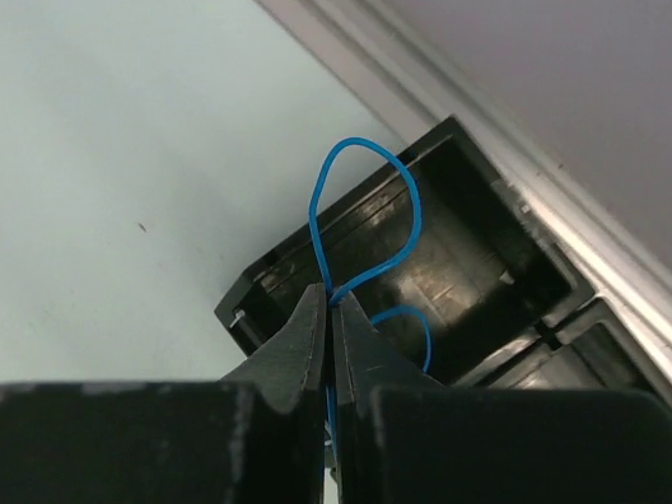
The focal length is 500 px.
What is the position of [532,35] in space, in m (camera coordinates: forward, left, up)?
(0.280, -0.112, 0.124)

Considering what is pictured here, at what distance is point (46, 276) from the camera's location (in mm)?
349

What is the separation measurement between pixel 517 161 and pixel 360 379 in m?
0.331

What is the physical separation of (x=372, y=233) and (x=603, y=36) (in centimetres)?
16.8

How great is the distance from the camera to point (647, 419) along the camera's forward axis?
33mm

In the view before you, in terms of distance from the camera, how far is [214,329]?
13.35 inches

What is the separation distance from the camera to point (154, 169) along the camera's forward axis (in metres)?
0.349

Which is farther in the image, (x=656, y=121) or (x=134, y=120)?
(x=134, y=120)

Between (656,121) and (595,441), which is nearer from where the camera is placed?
(595,441)

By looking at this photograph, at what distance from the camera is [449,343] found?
322 millimetres

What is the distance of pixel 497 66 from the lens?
1.097ft

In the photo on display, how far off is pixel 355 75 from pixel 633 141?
0.186 m

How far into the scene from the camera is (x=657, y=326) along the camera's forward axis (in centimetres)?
34.5

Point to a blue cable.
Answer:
(360, 149)

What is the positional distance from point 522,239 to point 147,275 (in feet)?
0.803

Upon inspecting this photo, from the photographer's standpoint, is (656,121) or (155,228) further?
(155,228)

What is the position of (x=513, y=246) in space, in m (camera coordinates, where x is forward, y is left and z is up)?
(0.284, -0.101, 0.003)

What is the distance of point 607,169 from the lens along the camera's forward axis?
1.071 feet
